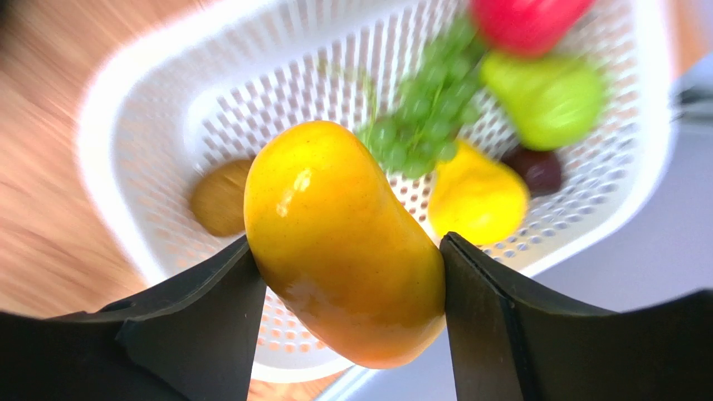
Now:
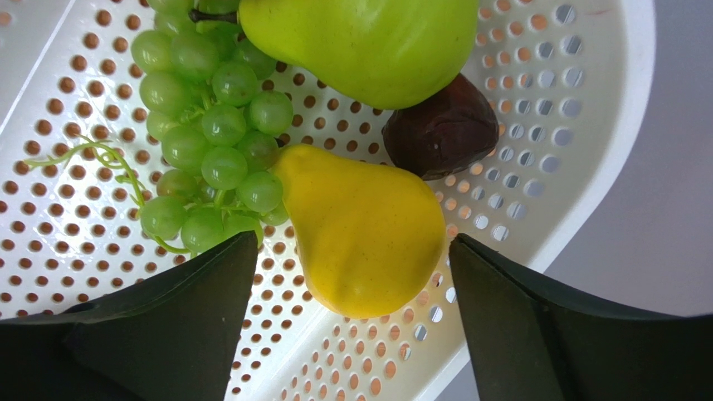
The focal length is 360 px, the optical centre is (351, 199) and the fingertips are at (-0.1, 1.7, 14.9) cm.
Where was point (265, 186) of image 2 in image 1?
[450, 149]
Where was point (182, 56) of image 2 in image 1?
[456, 63]
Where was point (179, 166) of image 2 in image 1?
[411, 113]
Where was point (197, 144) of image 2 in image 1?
[427, 107]
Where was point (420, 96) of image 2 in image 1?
[545, 147]
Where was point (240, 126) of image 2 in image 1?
[454, 112]
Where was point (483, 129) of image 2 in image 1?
[558, 180]
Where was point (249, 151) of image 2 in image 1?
[452, 127]
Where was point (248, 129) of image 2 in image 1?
[456, 113]
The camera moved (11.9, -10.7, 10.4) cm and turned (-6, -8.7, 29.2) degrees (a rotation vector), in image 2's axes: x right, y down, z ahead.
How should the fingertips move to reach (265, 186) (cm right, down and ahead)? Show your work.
In image 1: (450, 149)
Lens distortion: small
Corrected for the turn = (450, 149) rotated by (6, 8.7, -29.2) degrees = (462, 48)
Shift in x = 462 − 265 = 197 px
Pixels from centre = 462 − 351 = 111 px
Depth = (focal length × move right − pixels from centre × move ahead) / shift = (360 × 11.9 − 111 × 10.4) / 197 = (4284 − 1154.4) / 197 = 3129.6 / 197 = 15.9 cm
Right of the camera = (x − centre x) × depth / focal length = (265 − 351) × 15.9 / 360 = -3.8 cm
Down from the camera = (y − centre y) × depth / focal length = (186 − 199) × 15.9 / 360 = -0.6 cm
Offset = (right, down, depth) − fingertips = (-3.8, -0.6, 15.9) − (-0.1, 1.7, 14.9) = (-3.7, -2.3, 1.0) cm
Between the fingers? no
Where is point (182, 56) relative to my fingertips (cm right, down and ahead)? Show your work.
In image 1: (456, 63)
Lens distortion: small
Corrected for the turn = (456, 63) rotated by (6, 8.7, -29.2) degrees = (424, -40)
Shift in x = 424 − 182 = 242 px
Pixels from centre = 424 − 351 = 73 px
Depth = (focal length × move right − pixels from centre × move ahead) / shift = (360 × 11.9 − 73 × 10.4) / 242 = (4284 − 759.2) / 242 = 3524.8 / 242 = 14.6 cm
Right of the camera = (x − centre x) × depth / focal length = (182 − 351) × 14.6 / 360 = -6.9 cm
Down from the camera = (y − centre y) × depth / focal length = (56 − 199) × 14.6 / 360 = -5.8 cm
Offset = (right, down, depth) − fingertips = (-6.9, -5.8, 14.6) − (-0.1, 1.7, 14.9) = (-6.8, -7.5, -0.3) cm
Between the fingers? no
